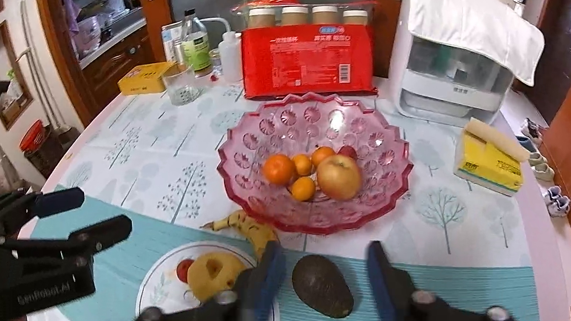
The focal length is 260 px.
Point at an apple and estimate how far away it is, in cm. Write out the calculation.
Position in the image: (339, 180)
Edges: (316, 177), (361, 177)
Size in pixels = 361 − 316 = 45 px
Real size ≈ 6.2 cm
Depth = focal length × real size ÷ size in pixels = 260 × 6.2 ÷ 45 = 35.8 cm
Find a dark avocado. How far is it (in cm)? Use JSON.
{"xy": [321, 287], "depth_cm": 26.0}
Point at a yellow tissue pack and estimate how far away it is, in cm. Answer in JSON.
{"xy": [481, 162], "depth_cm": 39.2}
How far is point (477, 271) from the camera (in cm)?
31.8
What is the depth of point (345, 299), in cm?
26.2
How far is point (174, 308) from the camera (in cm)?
26.8
